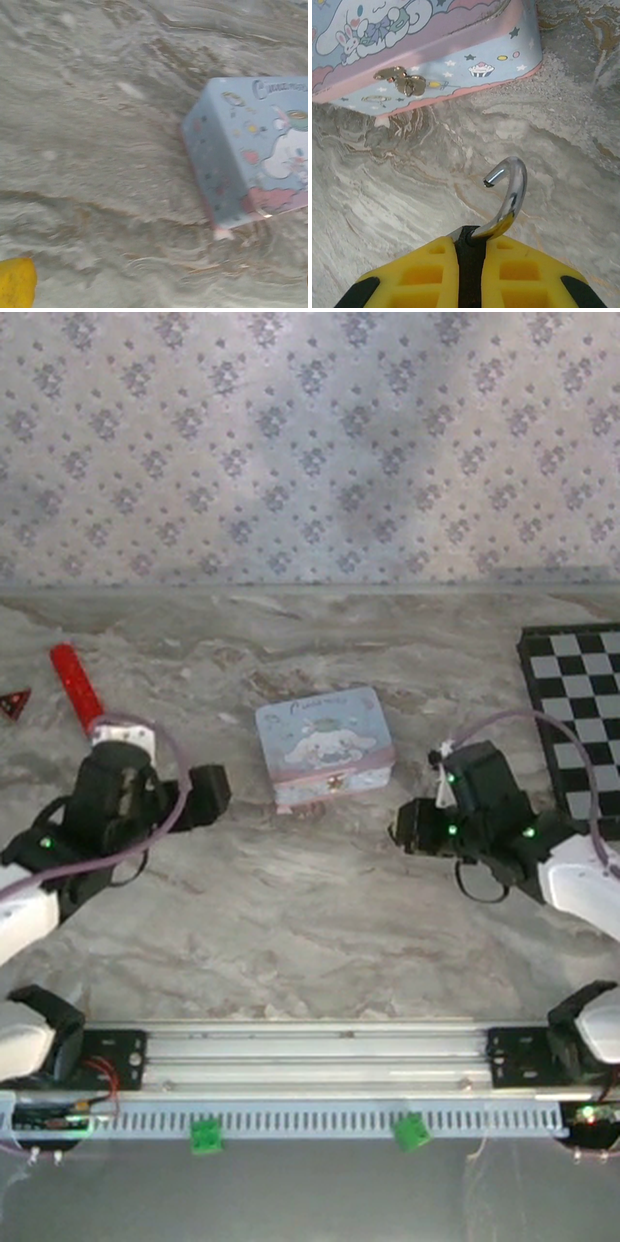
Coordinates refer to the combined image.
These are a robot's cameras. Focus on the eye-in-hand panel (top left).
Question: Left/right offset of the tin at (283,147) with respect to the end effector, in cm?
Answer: Right by 9.9 centimeters.

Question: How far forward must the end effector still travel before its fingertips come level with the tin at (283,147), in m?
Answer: 0.157 meters.

